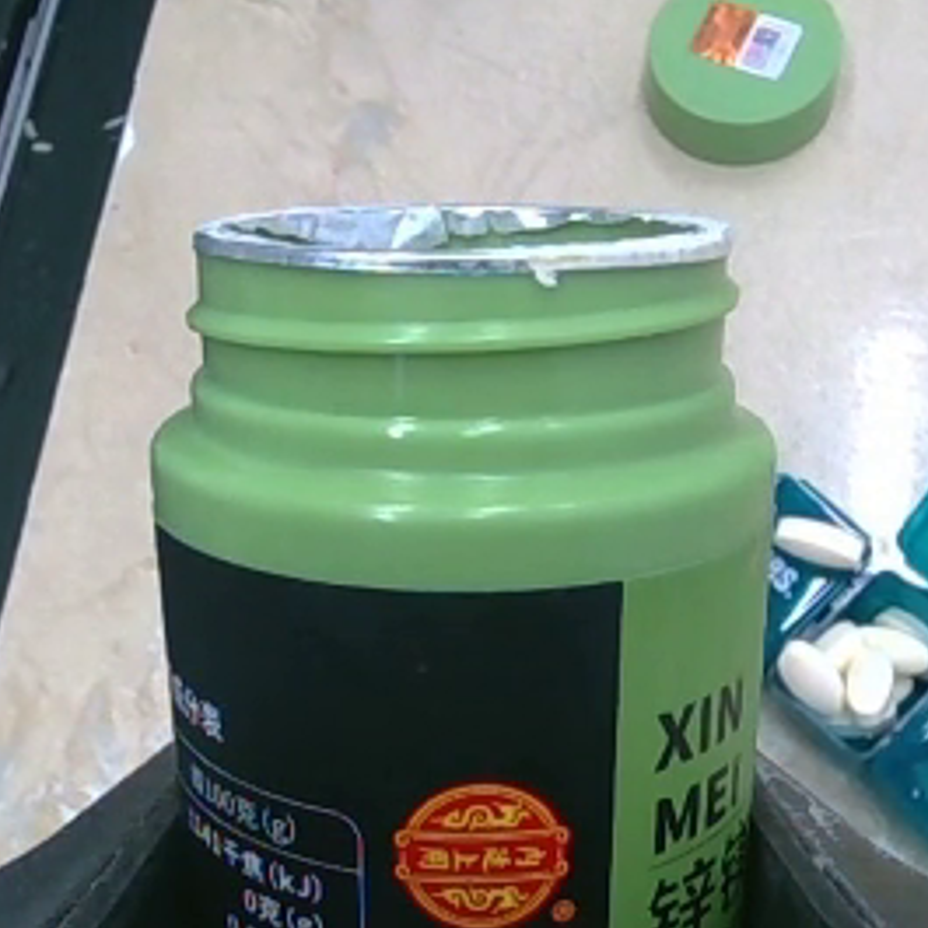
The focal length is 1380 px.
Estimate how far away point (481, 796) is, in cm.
9.5
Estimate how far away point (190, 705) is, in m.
0.10
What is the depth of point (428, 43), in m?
0.38
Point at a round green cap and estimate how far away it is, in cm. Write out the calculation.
Position in the image: (747, 43)
Edges: (649, 66), (838, 66)
Apparent size = 838 - 649 = 189 px
Physical size ≈ 4.7 cm
Depth = focal length * physical size / apparent size = 1380 * 4.7 / 189 = 34.3 cm
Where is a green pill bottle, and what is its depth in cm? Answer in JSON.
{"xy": [467, 478], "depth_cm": 9.0}
